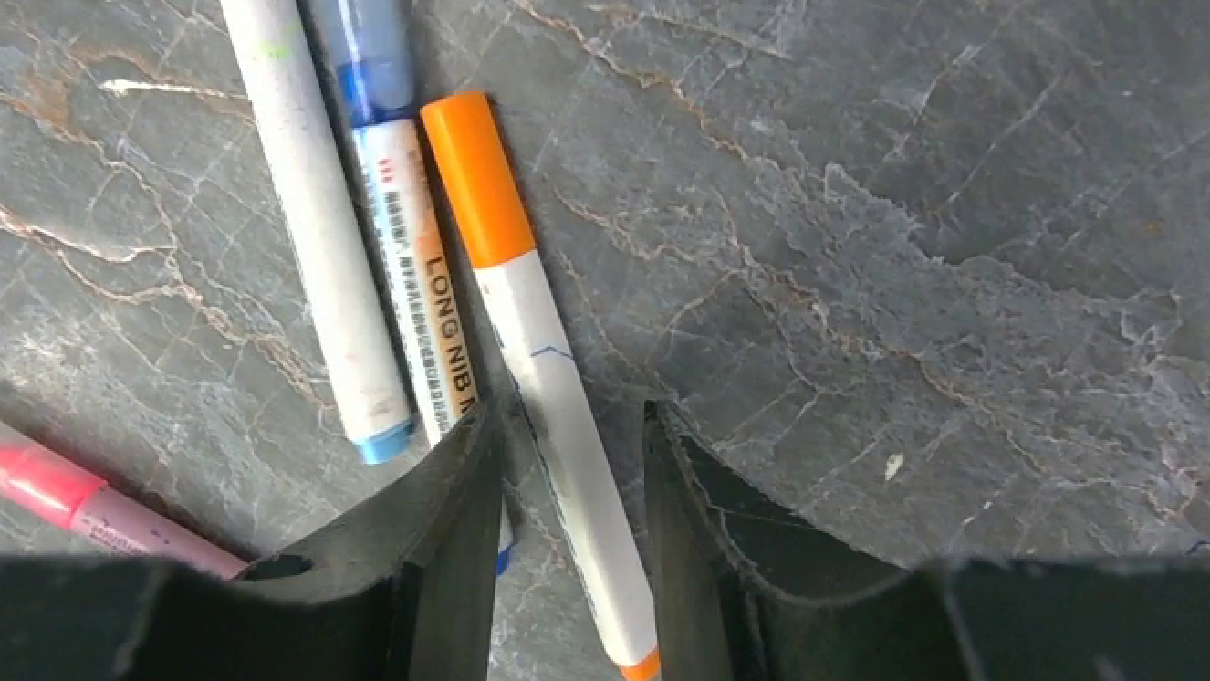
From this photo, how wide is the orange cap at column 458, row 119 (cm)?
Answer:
Roughly 1.2 cm.
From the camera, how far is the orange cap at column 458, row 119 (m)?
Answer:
Roughly 0.138 m.
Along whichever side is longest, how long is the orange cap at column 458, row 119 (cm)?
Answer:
It's 3.0 cm long.
